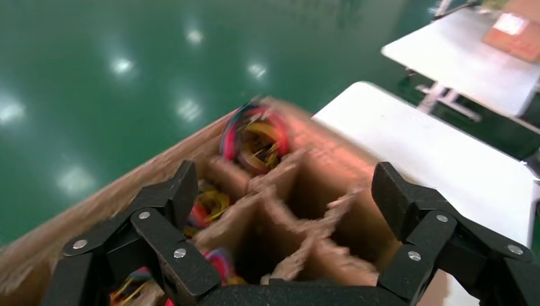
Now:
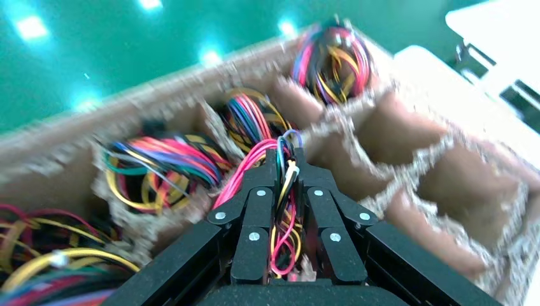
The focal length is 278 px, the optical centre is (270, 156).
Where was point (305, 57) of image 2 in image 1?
[228, 138]
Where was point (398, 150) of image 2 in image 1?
[327, 198]
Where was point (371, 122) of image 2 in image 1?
[301, 177]
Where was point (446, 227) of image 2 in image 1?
[354, 268]
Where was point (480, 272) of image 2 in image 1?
hidden
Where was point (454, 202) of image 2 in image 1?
[380, 236]
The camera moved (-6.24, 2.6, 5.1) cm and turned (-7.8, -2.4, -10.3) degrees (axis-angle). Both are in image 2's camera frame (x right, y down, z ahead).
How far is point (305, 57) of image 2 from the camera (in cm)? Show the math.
In image 1: (228, 138)
Lens distortion: small
With the camera's turn undone = (228, 138) rotated by (7.8, 2.4, 10.3) degrees = (246, 93)
Shift in x = 246 − 305 = -59 px
Pixels from centre = 246 − 270 = -24 px
Depth = (focal length × move right − pixels from centre × move ahead) ÷ shift = (278 × (-6.24) − (-24) × 5.1) ÷ (-59) = (-1734.72 − (-122.4)) ÷ (-59) = -1612.32 ÷ (-59) = 27.3 cm
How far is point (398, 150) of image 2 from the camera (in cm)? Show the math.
In image 1: (327, 198)
Lens distortion: small
With the camera's turn undone = (327, 198) rotated by (7.8, 2.4, 10.3) degrees = (333, 171)
Shift in x = 333 − 398 = -65 px
Pixels from centre = 333 − 270 = 63 px
Depth = (focal length × move right − pixels from centre × move ahead) ÷ shift = (278 × (-6.24) − 63 × 5.1) ÷ (-65) = (-1734.72 − 321.3) ÷ (-65) = -2056.02 ÷ (-65) = 31.6 cm
